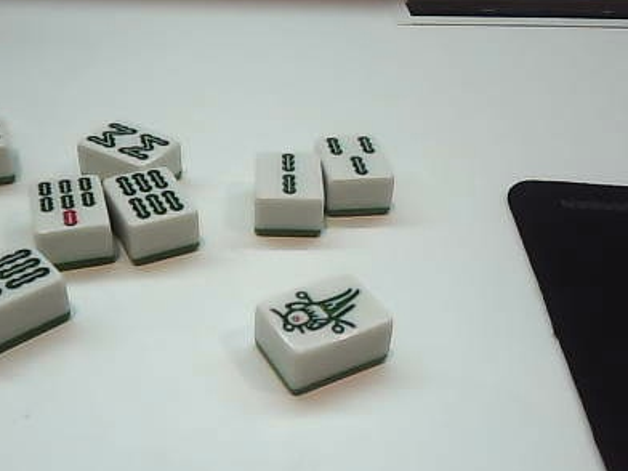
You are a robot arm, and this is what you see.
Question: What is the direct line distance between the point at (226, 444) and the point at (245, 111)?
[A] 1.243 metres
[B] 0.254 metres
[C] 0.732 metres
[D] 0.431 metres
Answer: B

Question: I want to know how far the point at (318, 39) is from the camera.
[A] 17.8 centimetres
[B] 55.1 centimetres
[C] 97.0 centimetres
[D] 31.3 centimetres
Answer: B

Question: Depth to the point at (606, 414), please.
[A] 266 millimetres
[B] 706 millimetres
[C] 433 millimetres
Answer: A

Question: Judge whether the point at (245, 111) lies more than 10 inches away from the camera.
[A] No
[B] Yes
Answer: B

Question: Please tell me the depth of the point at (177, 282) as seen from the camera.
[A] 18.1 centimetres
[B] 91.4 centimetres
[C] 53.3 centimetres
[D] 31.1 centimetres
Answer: D

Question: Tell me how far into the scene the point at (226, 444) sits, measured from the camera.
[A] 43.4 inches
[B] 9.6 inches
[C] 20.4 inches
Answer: B

